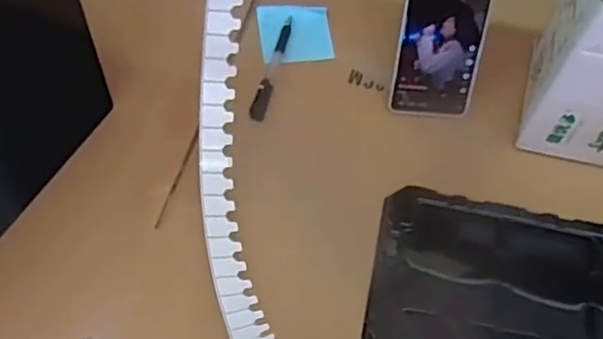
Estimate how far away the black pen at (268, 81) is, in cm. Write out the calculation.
Edges: (288, 18), (254, 121)
Actual size parallel to the image plane: about 11.3 cm
Size in the image = sqrt((288 - 254)^2 + (121 - 18)^2) = 108 px
Focal length: about 630 px
Distance = focal length * actual size / size in the image = 630 * 11.3 / 108 = 65.9 cm
